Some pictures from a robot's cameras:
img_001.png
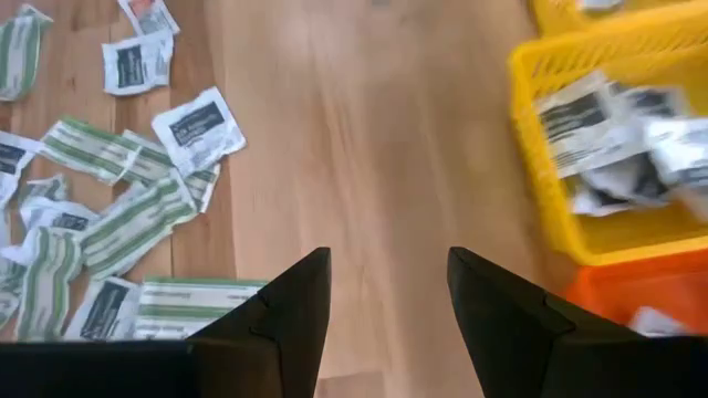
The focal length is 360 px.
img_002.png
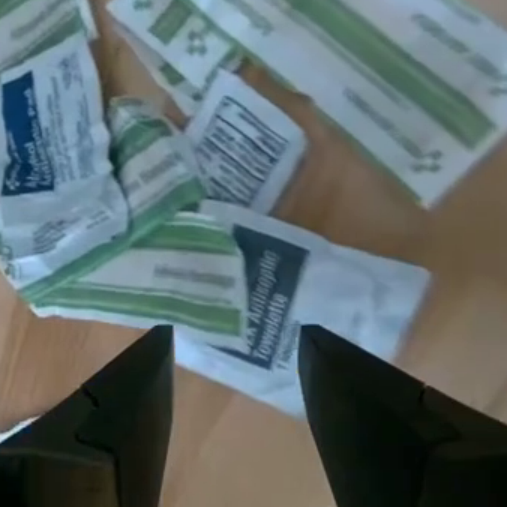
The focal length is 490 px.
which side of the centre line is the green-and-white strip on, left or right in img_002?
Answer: Right
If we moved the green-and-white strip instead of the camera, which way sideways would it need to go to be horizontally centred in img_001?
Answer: Right
